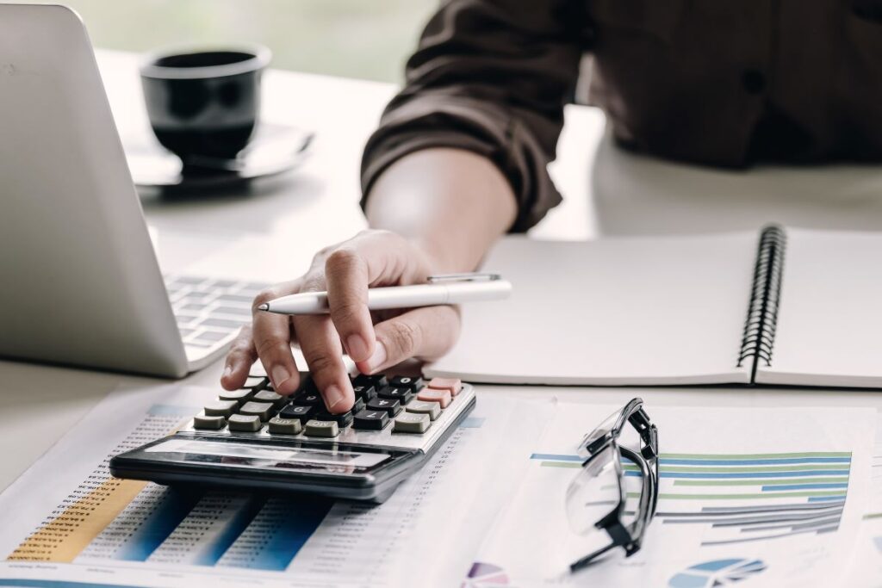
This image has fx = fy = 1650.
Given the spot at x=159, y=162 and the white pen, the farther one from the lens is the spot at x=159, y=162.
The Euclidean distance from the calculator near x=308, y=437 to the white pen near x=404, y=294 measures 13.3 cm.
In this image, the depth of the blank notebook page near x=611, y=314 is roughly 94.4 cm.
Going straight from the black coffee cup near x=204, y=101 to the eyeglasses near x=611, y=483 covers 55.7 cm.
